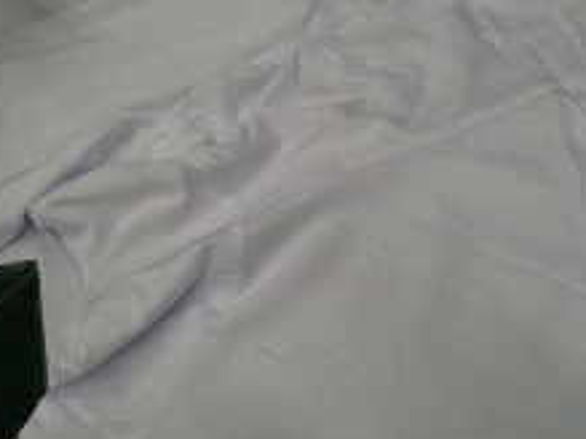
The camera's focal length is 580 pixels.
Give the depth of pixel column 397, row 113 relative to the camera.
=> 25.3 cm
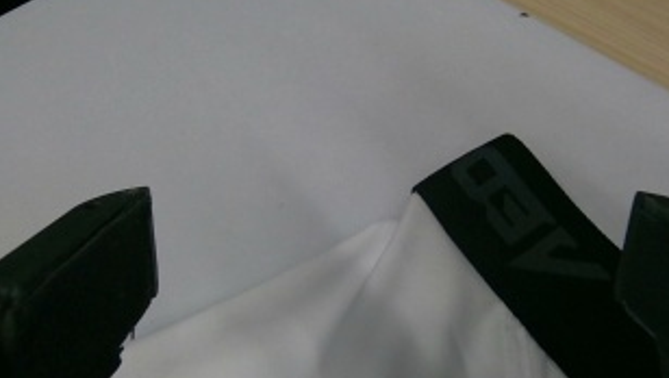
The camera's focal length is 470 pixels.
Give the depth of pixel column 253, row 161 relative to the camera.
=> 17.5 cm
